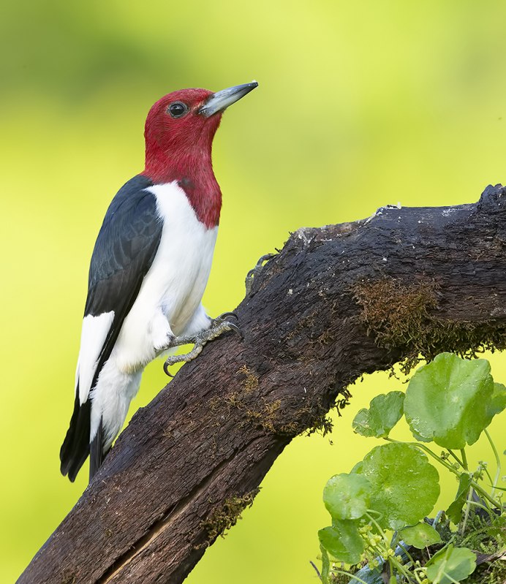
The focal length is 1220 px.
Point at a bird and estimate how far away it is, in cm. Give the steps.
Position in the image: (150, 271)
Opposite edges: (74, 479), (206, 90)
Size in the image = sqrt((206 - 74)^2 + (479 - 90)^2) = 411 px
Actual size ≈ 19.5 cm
Depth = focal length * actual size / size in the image = 1220 * 19.5 / 411 = 57.9 cm
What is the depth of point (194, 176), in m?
0.588
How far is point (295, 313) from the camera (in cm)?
46.9
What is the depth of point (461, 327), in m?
0.458
